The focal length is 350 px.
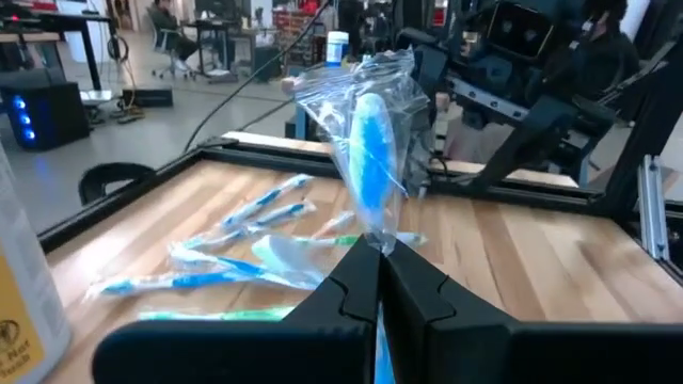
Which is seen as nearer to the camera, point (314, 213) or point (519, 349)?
point (519, 349)

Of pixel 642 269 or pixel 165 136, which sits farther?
pixel 165 136

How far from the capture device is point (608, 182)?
21.29 inches

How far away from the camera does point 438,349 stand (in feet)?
0.181

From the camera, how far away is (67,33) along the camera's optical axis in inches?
130.71

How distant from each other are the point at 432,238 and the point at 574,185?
359mm

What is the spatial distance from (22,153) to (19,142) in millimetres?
137

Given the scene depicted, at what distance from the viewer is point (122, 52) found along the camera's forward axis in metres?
4.074

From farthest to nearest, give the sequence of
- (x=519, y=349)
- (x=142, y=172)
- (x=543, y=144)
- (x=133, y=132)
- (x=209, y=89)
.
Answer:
1. (x=209, y=89)
2. (x=133, y=132)
3. (x=142, y=172)
4. (x=543, y=144)
5. (x=519, y=349)

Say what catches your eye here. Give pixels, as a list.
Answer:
- wrapped blue toothbrush (368,171)

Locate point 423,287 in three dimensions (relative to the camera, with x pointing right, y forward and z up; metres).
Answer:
(0.016, 0.070, -0.019)

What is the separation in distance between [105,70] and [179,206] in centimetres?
438.1

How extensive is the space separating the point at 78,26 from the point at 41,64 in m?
0.521

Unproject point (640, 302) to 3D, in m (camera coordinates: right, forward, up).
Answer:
(0.327, 0.376, -0.119)

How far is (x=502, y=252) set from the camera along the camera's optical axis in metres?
0.451

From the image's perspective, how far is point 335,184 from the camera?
0.605m

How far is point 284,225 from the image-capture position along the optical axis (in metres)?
0.474

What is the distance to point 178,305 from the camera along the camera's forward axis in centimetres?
33.6
